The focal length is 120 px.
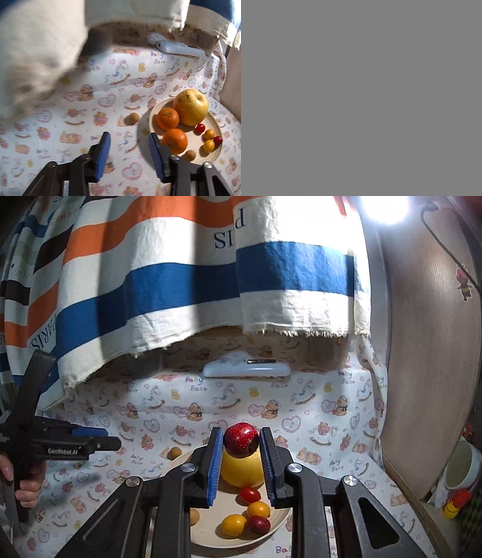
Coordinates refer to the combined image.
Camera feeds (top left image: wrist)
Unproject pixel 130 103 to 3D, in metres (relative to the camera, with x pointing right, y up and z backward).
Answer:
(0.023, -0.013, -0.257)

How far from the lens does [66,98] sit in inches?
7.22

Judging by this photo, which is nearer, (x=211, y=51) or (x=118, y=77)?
(x=118, y=77)

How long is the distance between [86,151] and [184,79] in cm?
30.1

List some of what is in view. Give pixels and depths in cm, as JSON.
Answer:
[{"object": "stray brown fruit", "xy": [134, 118], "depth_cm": 24.7}]

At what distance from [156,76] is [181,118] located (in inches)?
4.17

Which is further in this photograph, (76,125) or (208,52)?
(208,52)

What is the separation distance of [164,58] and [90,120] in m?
0.198

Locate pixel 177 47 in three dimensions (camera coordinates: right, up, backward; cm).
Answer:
(11.5, 10.6, -20.5)

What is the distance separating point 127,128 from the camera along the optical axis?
0.244m

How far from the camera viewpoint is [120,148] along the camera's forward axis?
0.207 metres

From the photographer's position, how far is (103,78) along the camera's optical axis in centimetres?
18.8

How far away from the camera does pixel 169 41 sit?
209 millimetres

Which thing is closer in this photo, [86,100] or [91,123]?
[86,100]

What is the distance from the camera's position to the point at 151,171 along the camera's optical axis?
171 mm

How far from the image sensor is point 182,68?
0.814 feet

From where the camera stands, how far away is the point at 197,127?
221 millimetres

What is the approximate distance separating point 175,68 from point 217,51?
273 millimetres
